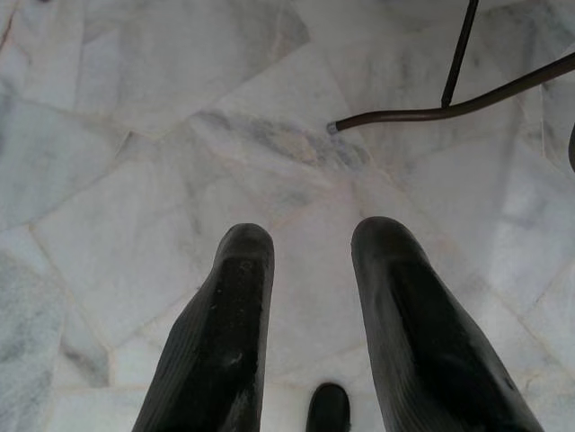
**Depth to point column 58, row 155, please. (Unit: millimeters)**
Roughly 818 millimeters.

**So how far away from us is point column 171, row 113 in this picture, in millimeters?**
836 millimeters.

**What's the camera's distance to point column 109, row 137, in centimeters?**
Maybe 82 centimeters.

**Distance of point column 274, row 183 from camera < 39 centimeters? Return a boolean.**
false

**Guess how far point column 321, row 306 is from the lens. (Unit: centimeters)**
About 69 centimeters.

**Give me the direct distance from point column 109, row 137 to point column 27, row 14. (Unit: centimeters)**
I get 44 centimeters.

